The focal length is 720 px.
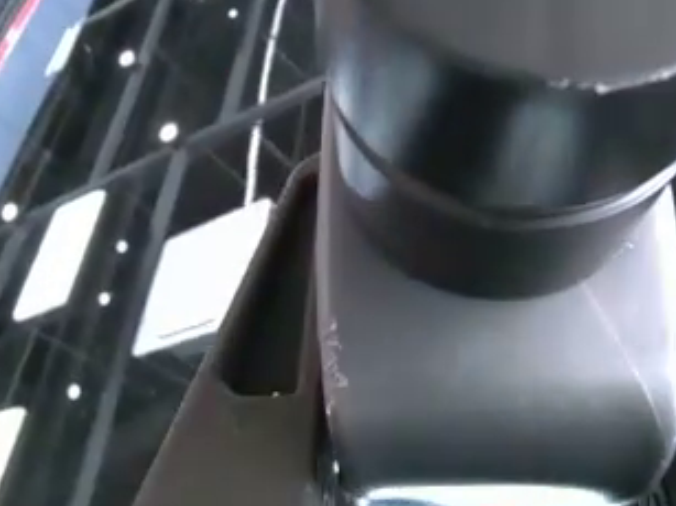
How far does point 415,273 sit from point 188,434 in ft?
0.106

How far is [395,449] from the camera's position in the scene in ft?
0.244

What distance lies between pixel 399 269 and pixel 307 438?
2.3 centimetres

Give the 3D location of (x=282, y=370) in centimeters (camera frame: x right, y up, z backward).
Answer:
(-0.7, -1.5, -9.2)

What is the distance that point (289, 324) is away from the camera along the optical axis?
0.096 meters

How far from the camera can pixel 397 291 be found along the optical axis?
0.248 ft

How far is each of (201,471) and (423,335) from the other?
29mm

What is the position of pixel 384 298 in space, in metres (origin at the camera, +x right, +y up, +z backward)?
(0.005, -0.005, -0.076)

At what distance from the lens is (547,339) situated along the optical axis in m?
0.073

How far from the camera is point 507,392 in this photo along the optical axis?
0.238 ft

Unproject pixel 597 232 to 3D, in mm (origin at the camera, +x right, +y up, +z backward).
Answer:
(23, 2, -62)

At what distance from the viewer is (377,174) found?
63mm

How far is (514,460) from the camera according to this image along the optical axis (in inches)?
2.91

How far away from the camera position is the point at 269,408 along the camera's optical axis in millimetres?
86

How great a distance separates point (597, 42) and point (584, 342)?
3.6 cm

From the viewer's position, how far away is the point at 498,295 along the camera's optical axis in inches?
2.87
